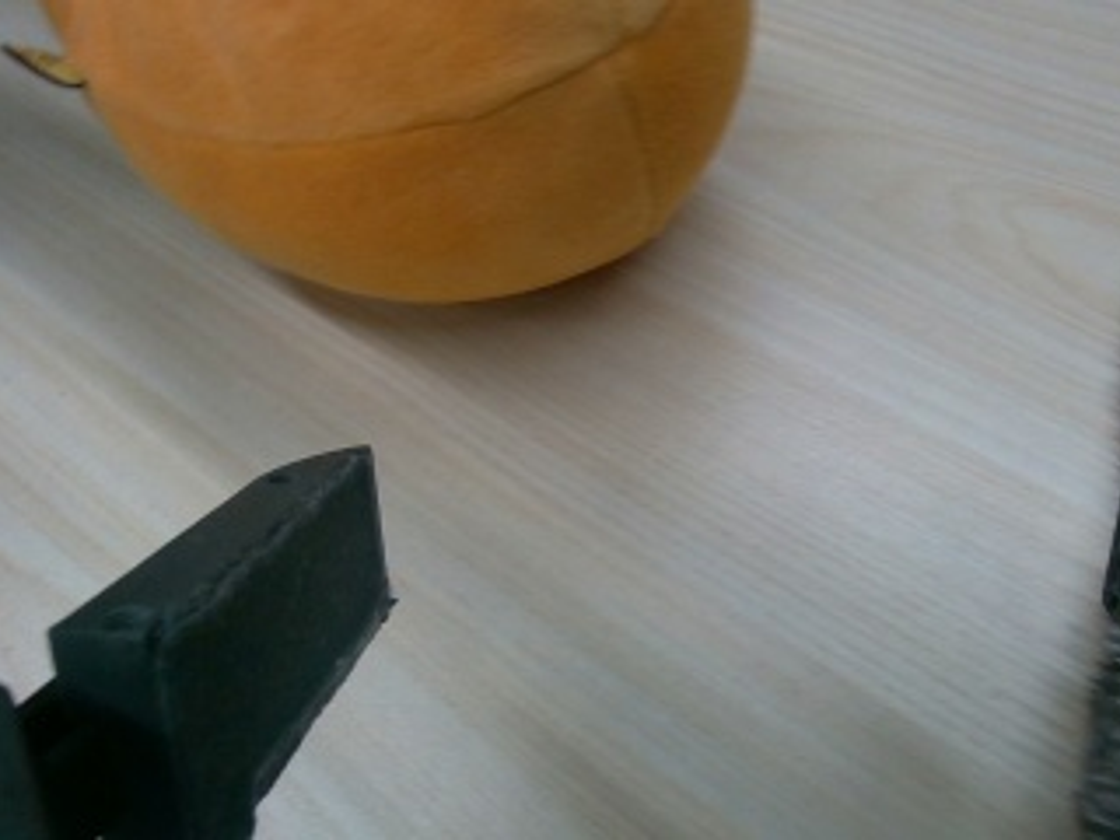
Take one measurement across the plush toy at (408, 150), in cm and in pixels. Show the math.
Actual size: about 10.4 cm
Endpoints: (124, 150), (712, 150)
Apparent size = 712 - 124 = 588 px
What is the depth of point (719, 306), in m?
0.171
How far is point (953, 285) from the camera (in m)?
0.172
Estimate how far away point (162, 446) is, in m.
0.157
